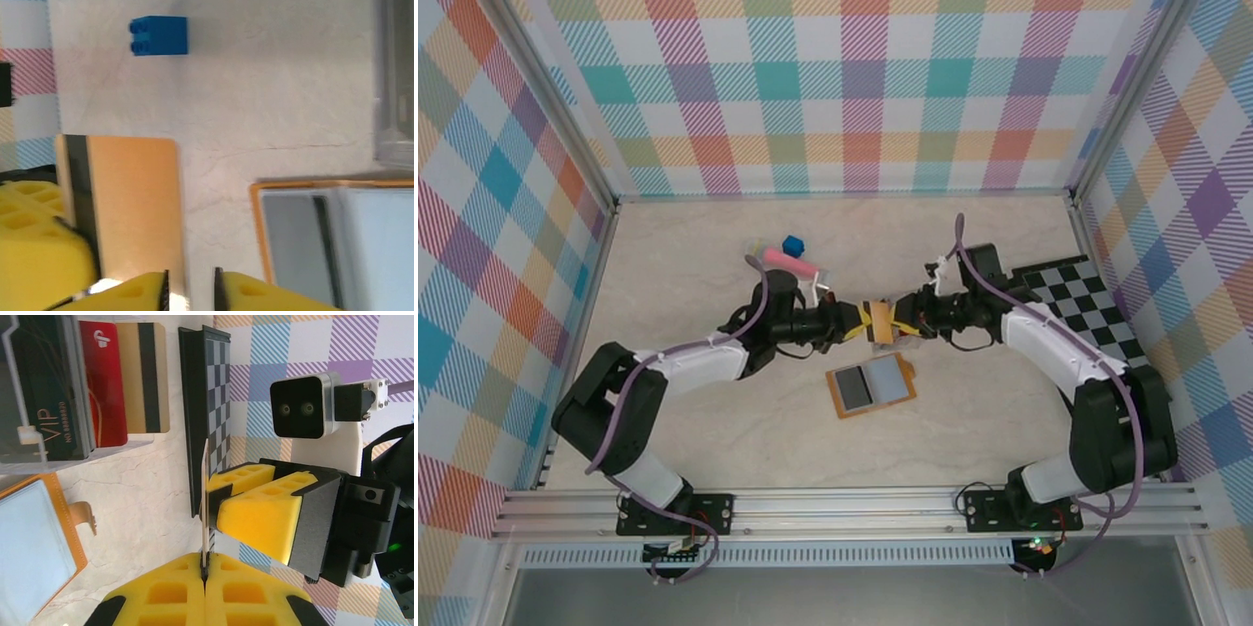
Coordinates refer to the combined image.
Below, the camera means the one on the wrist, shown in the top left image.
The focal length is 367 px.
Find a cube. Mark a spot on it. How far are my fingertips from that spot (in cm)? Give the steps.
Where the fingertips would meet: pixel (191, 290), depth ≈ 9.3 cm
Cube: pixel (159, 33), depth ≈ 30.4 cm
Forward = object depth - fingertip depth = 30.4 - 9.3 = 21.1 cm
Right of the fingertips ≈ -2.3 cm
Down from the fingertips ≈ -13.4 cm
Total distance = sqrt(forward^2 + right^2 + down^2) = sqrt(21.1^2 + (-2.3)^2 + (-13.4)^2) = 25.1 cm
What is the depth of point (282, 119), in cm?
24.8
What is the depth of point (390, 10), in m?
0.180
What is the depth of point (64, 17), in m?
0.582
